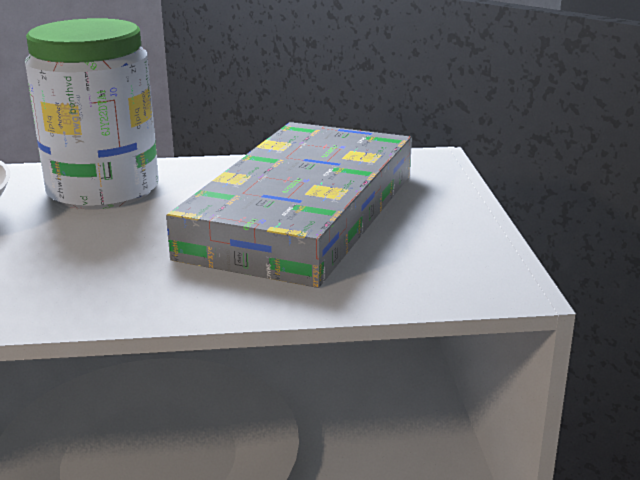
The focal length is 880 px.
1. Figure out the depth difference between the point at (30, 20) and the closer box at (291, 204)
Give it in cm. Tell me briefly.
My estimate is 311.2 centimetres.
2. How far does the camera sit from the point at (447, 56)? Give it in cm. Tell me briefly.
I'd say 97.2 centimetres.
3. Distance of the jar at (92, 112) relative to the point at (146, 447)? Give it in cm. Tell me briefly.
I'd say 27.4 centimetres.
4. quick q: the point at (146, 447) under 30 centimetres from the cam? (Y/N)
N
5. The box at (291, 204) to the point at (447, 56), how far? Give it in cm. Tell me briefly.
About 45.8 centimetres.
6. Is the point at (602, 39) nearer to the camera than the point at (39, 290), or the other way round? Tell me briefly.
That would be the point at (39, 290).
